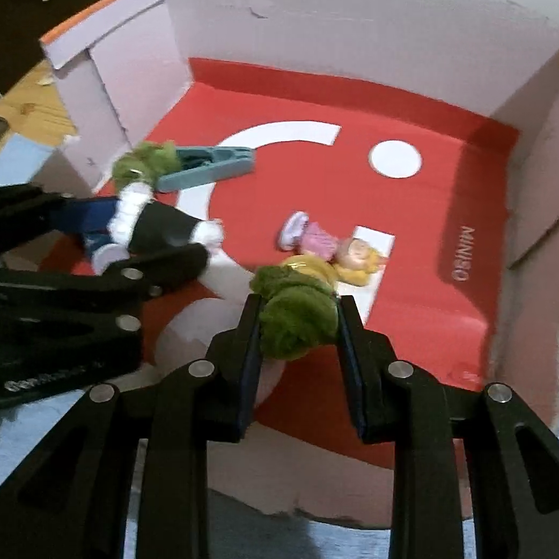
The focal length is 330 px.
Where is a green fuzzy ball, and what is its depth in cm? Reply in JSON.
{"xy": [299, 318], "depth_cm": 10.7}
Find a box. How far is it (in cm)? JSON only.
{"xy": [441, 125], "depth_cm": 18.7}
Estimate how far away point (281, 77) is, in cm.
19.9
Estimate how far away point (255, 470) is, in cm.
11.0
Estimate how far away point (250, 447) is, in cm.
11.6
